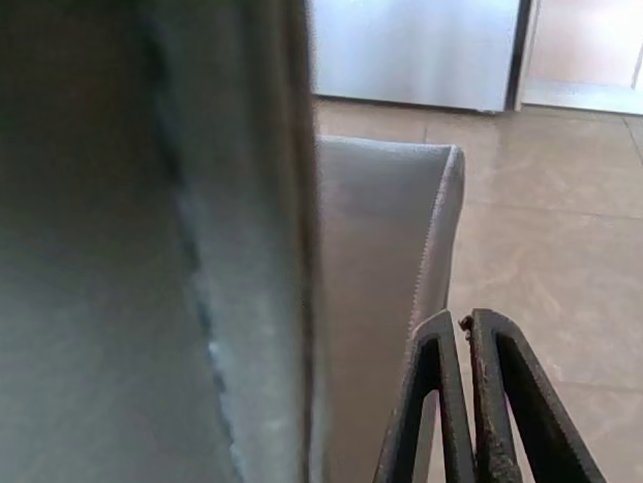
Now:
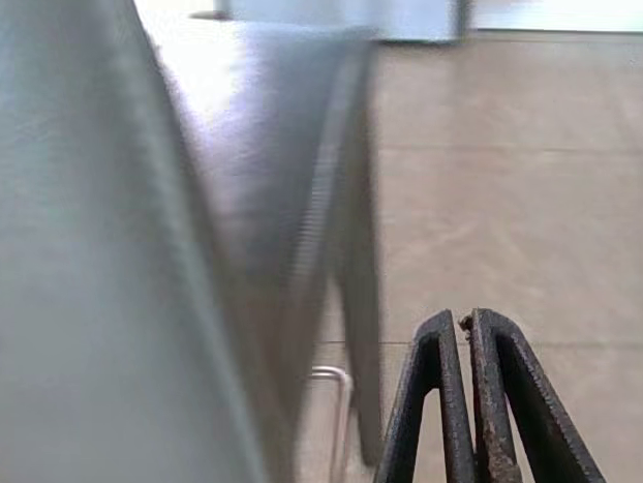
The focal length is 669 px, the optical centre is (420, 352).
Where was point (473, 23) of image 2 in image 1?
[521, 98]
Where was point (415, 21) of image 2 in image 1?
[474, 95]
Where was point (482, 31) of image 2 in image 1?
[529, 106]
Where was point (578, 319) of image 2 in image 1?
[607, 364]
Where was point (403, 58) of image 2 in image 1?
[457, 125]
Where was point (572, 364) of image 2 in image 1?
[599, 403]
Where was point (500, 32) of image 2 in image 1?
[547, 108]
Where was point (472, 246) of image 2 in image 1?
[511, 292]
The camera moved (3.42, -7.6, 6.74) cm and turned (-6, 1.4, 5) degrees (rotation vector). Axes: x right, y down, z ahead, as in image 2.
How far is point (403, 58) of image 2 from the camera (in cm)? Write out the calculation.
Match in image 1: (457, 125)
Lens distortion: small
Corrected for the turn = (457, 125) rotated by (6, -1.4, -5) degrees = (418, 42)
Shift in y = 42 - 58 = -16 px
Pixels from centre = 42 - 352 = -310 px
Depth = (focal length × move down - pixels from centre × move ahead) / shift = (669 × (-7.6) - (-310) × 6.74) / (-16) = (-5084.4 - (-2089.4)) / (-16) = -2995 / (-16) = 187.2 cm
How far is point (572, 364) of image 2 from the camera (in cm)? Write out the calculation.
Match in image 1: (599, 403)
Lens distortion: small
Corrected for the turn = (599, 403) rotated by (6, -1.4, -5) degrees = (582, 318)
Shift in y = 318 - 364 = -46 px
Pixels from centre = 318 - 352 = -34 px
Depth = (focal length × move down - pixels from centre × move ahead) / shift = (669 × (-7.6) - (-34) × 6.74) / (-46) = (-5084.4 - (-229.16)) / (-46) = -4855.24 / (-46) = 105.5 cm
